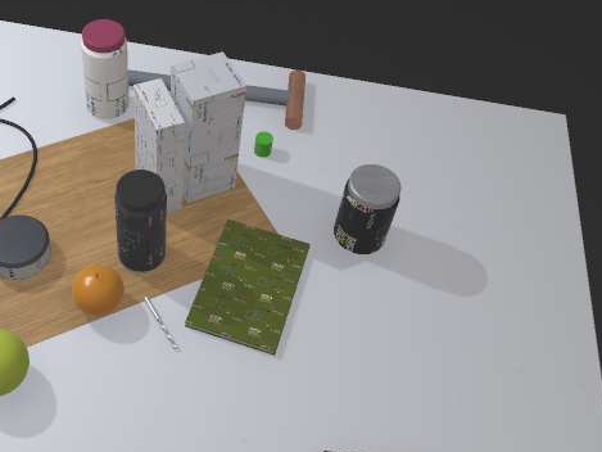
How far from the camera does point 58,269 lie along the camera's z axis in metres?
1.09

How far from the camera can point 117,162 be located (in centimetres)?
120.8

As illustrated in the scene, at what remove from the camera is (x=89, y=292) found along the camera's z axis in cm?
101.0

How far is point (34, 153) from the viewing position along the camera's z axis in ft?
3.90

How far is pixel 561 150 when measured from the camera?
134.6 cm

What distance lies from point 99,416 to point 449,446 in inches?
16.37

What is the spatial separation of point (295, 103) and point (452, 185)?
269 mm

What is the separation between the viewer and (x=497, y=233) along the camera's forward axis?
1.23 metres

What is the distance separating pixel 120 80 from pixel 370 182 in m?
0.40

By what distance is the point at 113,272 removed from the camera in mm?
1033

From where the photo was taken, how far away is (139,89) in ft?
3.46

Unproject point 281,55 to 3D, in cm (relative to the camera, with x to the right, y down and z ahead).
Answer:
(-6.1, -54.3, 262.9)

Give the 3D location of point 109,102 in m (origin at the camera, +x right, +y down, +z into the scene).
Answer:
(-0.287, -0.186, 1.222)

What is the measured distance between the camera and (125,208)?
100.1 centimetres

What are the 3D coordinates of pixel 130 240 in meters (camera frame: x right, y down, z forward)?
(-0.216, 0.019, 1.042)
